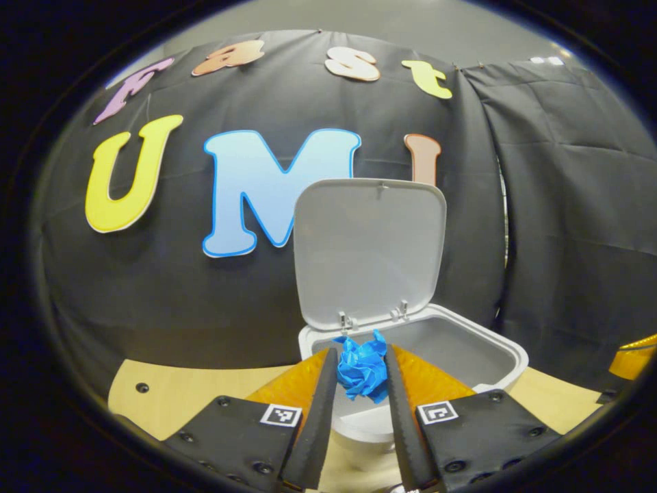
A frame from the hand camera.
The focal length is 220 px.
- Find the distance between the point at (x=192, y=326) and the camera. (in cm) No need to be exact. Say it as you would aloud.
- forty-three centimetres
- What distance separates the point at (x=530, y=251) from the point at (x=259, y=131) (cm)? No need to be exact. Say it as you would aloud.
- seventy-nine centimetres
- How far is the point at (x=530, y=251) from where the picture was taken (cm)? No need to be exact. Say it as you would aloud.
- forty-two centimetres
- The point at (x=247, y=322): less than 70 centimetres from camera? Yes or no?
- yes
- Less than 13 centimetres between the lens and the point at (x=315, y=333)? Yes or no?
- no
- Let me know the depth of the point at (x=266, y=179). (in cm) No need to be exact. Say it as you would aloud.
- forty-four centimetres
- depth of the point at (x=259, y=131)
(in cm) No need to be exact. Say it as you would aloud.
- forty-two centimetres
